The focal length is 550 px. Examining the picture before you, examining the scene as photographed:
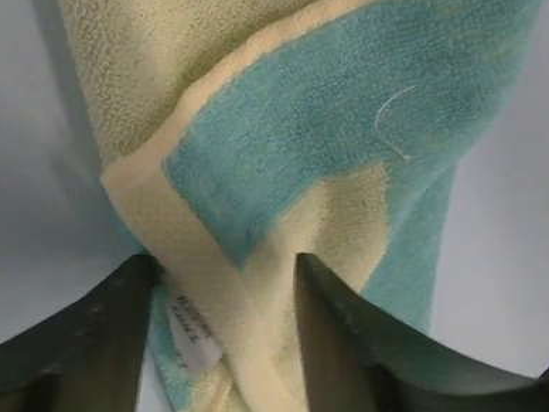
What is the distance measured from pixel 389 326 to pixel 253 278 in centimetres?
7.3

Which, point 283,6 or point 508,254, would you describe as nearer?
point 283,6

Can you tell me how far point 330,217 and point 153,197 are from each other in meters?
0.063

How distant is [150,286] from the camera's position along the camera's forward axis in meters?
0.148

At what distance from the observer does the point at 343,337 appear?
9.3 centimetres

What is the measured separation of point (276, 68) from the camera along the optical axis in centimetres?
14.5

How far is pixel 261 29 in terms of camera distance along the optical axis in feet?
0.464

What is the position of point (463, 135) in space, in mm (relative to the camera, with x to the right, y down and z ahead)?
(58, -22, 175)

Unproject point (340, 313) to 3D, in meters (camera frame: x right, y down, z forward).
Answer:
(0.012, 0.020, 0.102)

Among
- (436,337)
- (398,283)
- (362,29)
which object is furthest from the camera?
(436,337)

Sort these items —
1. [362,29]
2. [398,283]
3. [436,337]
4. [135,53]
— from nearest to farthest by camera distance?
[135,53]
[362,29]
[398,283]
[436,337]

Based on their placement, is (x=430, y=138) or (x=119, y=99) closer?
(x=119, y=99)

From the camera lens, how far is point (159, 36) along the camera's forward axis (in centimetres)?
12.6

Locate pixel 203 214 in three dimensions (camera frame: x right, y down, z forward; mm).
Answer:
(-19, 2, 144)

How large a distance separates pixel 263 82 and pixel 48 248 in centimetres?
7.0

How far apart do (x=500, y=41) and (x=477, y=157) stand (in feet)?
0.269

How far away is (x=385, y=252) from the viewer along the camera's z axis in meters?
0.195

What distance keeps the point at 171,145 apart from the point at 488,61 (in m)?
0.094

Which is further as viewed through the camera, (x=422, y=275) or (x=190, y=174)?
(x=422, y=275)

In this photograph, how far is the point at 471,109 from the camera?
0.556 ft

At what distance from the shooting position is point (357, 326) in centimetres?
9.6

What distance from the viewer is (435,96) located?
16.5 centimetres
